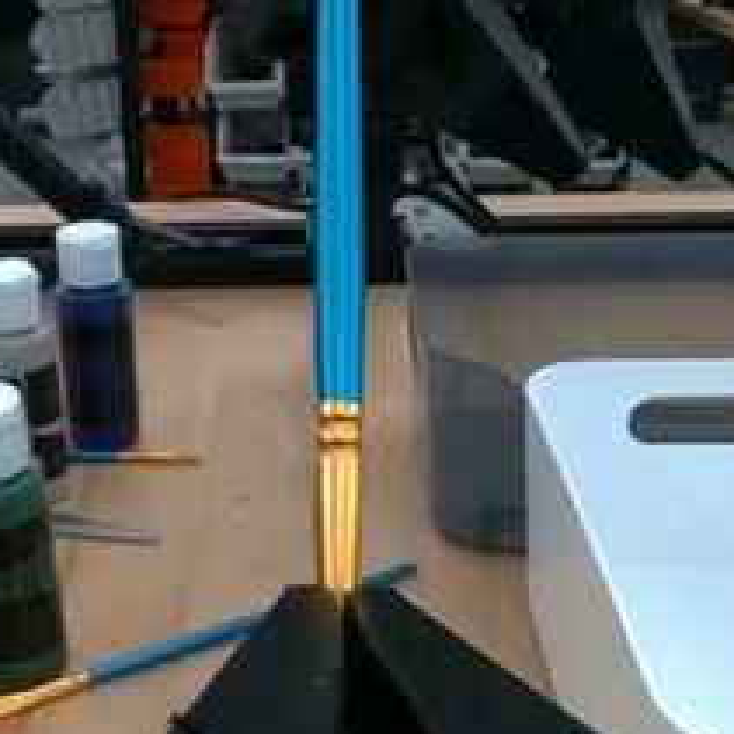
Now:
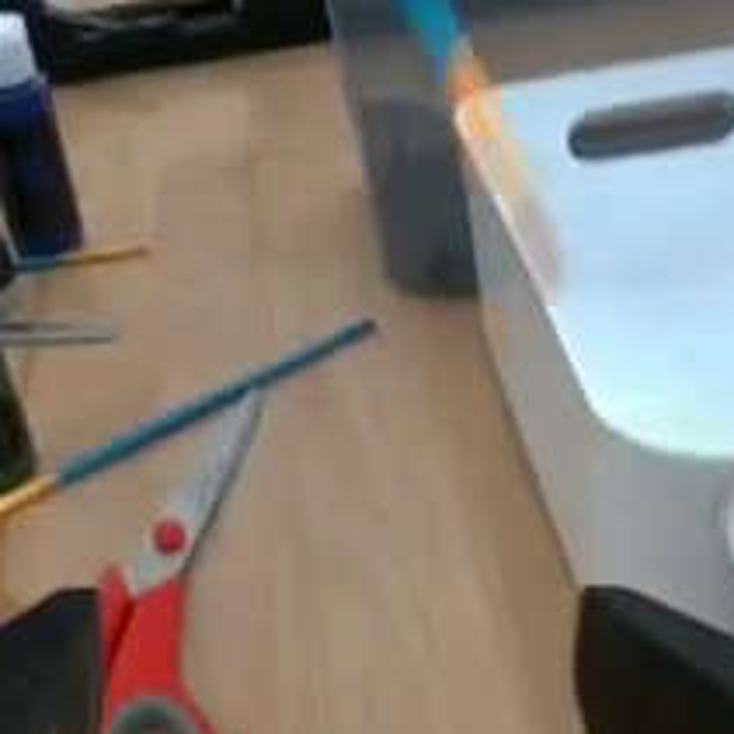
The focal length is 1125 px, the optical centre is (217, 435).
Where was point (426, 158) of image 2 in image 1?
[484, 414]
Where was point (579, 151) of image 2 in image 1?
[637, 431]
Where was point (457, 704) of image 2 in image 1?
out of view
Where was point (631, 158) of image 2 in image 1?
[687, 444]
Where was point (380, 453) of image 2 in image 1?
hidden
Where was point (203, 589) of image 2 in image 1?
out of view
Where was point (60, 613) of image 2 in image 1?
on the gripper
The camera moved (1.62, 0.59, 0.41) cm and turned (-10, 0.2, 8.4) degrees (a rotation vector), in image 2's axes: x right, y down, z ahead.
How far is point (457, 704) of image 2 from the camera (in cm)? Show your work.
In image 1: out of view, so can't triangulate
Depth ≈ 27.8 cm
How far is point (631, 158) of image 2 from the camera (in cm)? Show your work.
In image 1: (687, 444)
Lens distortion: small
Corrected for the turn = (687, 444) rotated by (10, -0.2, -8.4) degrees = (673, 176)
Parallax in x = 673 - 631 = 42 px
Pixels from centre = 673 - 217 = 456 px
Depth = (focal length · move right - pixels from centre · move ahead) / parallax = (1125 · 1.62 - 456 · 0.41) / 42 = (1822.5 - 186.96) / 42 = 1635.54 / 42 = 38.9 cm
